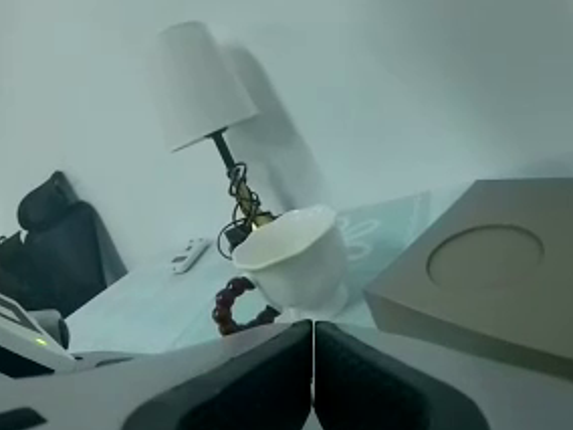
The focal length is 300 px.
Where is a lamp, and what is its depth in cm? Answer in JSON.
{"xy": [202, 99], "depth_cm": 40.6}
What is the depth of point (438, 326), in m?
0.160
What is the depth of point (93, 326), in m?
0.459
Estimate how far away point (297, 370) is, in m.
0.093
